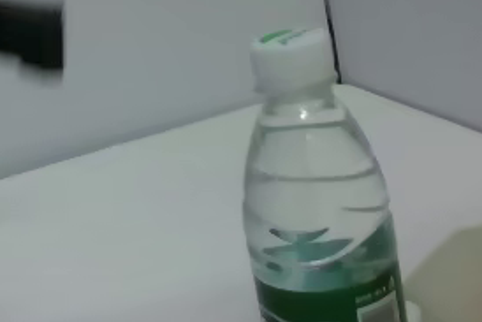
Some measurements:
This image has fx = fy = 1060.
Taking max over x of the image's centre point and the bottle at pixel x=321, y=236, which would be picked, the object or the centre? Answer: The object.
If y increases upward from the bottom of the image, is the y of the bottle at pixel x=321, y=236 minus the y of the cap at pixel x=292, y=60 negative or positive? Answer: Negative.
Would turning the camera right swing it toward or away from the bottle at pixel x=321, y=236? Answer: Toward.
